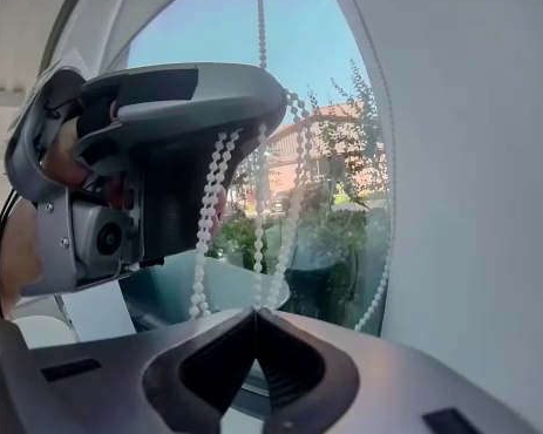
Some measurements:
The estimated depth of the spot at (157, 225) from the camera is 10.7 cm.
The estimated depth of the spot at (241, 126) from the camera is 9.5 cm.
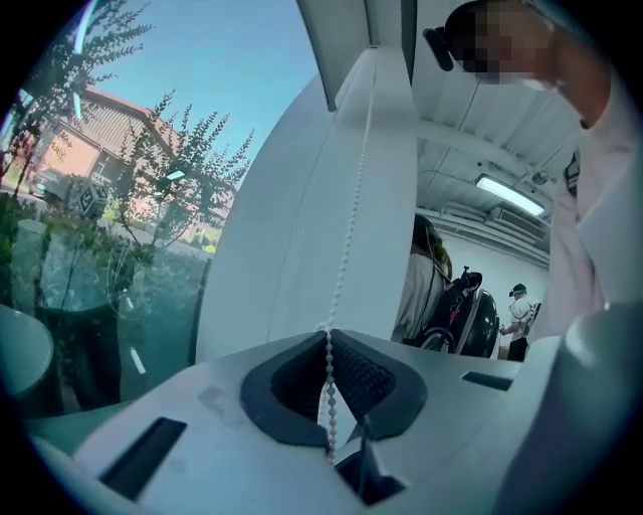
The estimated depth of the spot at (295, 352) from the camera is 7.3 cm.
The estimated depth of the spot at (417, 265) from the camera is 52.6 cm.
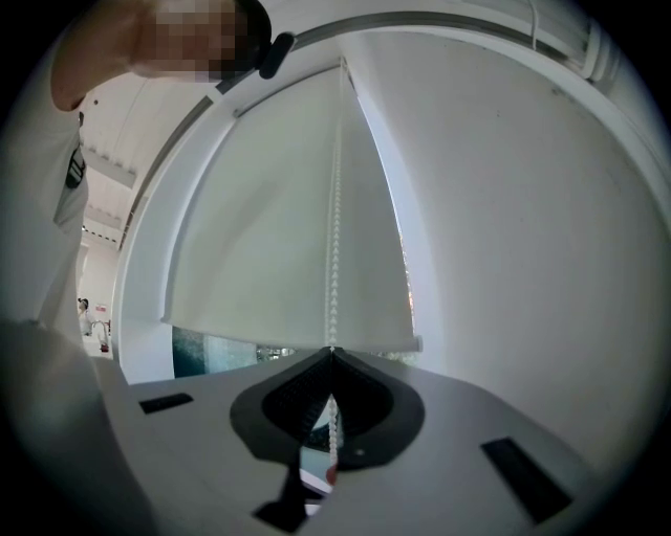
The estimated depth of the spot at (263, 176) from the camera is 23.1 cm.
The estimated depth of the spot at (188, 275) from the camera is 20.5 cm.
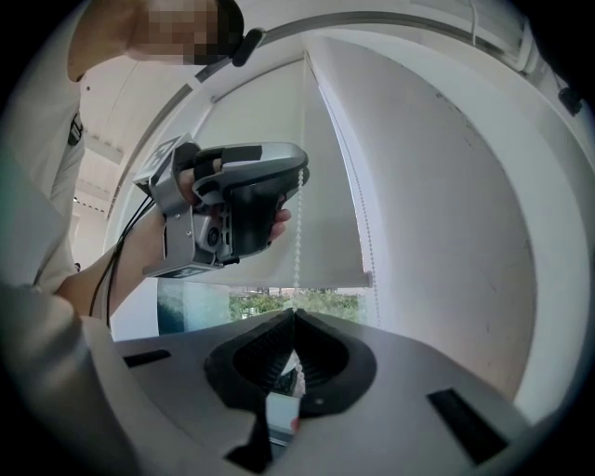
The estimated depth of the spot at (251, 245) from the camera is 15.0 cm.
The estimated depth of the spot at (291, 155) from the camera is 11.7 cm.
